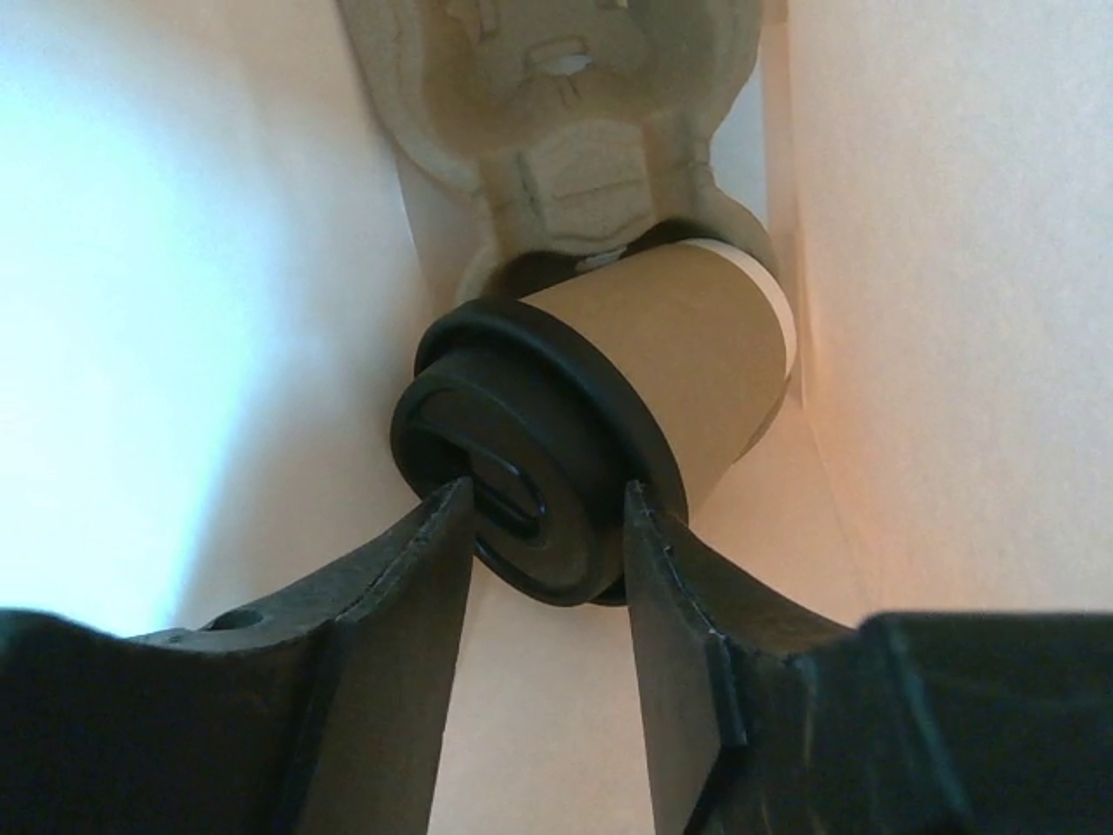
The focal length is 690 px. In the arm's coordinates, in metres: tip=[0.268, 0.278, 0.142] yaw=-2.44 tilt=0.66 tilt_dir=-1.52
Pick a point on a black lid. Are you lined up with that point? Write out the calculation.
Black lid: at (515, 404)
Going straight down, the gripper lands at: (523, 473)
Gap right in the image ≈ -0.001 m
Gap up in the image ≈ 0.016 m
Image right, in the arm's axes = (cos(yaw), sin(yaw)) = (cos(-2.44), sin(-2.44)) = (-0.764, -0.645)
Image up, in the arm's axes = (-sin(yaw), cos(yaw)) = (0.645, -0.764)
Move = gap right · image right + gap up · image up = -0.001 · (-0.764, -0.645) + 0.016 · (0.645, -0.764) = (0.011, -0.012) m
New position = tip + move = (0.268, 0.278) + (0.011, -0.012) = (0.279, 0.266) m
Length of the move = √(0.011² + (-0.012)²) = 0.016 m
Lined up (within 0.02 m)? 0.016 < 0.02, so yes
